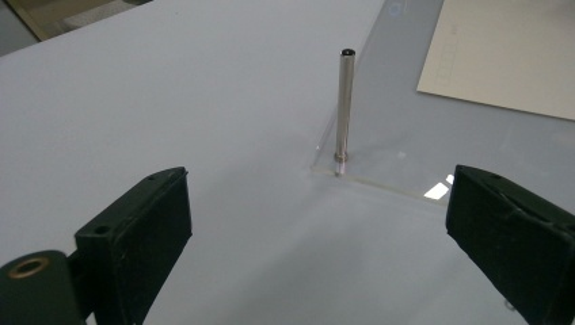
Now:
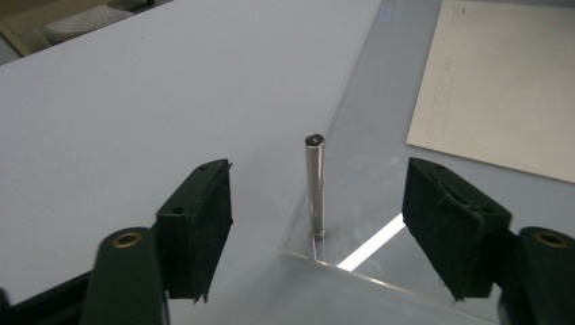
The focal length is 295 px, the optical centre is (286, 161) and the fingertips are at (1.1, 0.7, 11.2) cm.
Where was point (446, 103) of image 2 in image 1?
[452, 60]
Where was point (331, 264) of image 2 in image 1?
[354, 179]
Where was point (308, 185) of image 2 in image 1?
[339, 100]
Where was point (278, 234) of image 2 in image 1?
[308, 158]
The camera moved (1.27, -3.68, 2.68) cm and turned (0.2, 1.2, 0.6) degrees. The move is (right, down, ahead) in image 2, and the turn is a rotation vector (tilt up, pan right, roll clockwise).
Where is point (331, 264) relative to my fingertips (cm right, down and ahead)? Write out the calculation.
Match in image 1: (354, 179)
Lens distortion: small
Corrected for the turn = (354, 179) rotated by (-0.2, -1.2, -0.6) degrees = (348, 179)
Shift in y = 179 − 264 = -85 px
Pixels from centre = 179 − 161 = 18 px
Depth = (focal length × move down − pixels from centre × move ahead) ÷ shift = (295 × (-3.68) − 18 × 2.68) ÷ (-85) = (-1085.6 − 48.24) ÷ (-85) = -1133.84 ÷ (-85) = 13.3 cm
Right of the camera = (x − centre x) × depth ÷ focal length = (331 − 286) × 13.3 ÷ 295 = 2.0 cm
Down from the camera = (y − centre y) × depth ÷ focal length = (264 − 161) × 13.3 ÷ 295 = 4.6 cm
From the fingertips = (right, down, depth) − fingertips = (2.0, 4.6, 13.3) − (1.1, 0.7, 11.2) = (0.9, 3.9, 2.1) cm
Would the fingertips close on that exact spot? no
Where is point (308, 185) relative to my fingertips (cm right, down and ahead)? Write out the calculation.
Match in image 1: (339, 100)
Lens distortion: small
Corrected for the turn = (339, 100) rotated by (-0.2, -1.2, -0.6) degrees = (332, 101)
Shift in y = 101 − 185 = -84 px
Pixels from centre = 101 − 161 = -60 px
Depth = (focal length × move down − pixels from centre × move ahead) ÷ shift = (295 × (-3.68) − (-60) × 2.68) ÷ (-84) = (-1085.6 − (-160.8)) ÷ (-84) = -924.8 ÷ (-84) = 11.0 cm
Right of the camera = (x − centre x) × depth ÷ focal length = (308 − 286) × 11.0 ÷ 295 = 0.8 cm
Down from the camera = (y − centre y) × depth ÷ focal length = (185 − 161) × 11.0 ÷ 295 = 0.9 cm
From the fingertips = (right, down, depth) − fingertips = (0.8, 0.9, 11.0) − (1.1, 0.7, 11.2) = (-0.3, 0.2, -0.2) cm
Would the fingertips close on that exact spot? yes
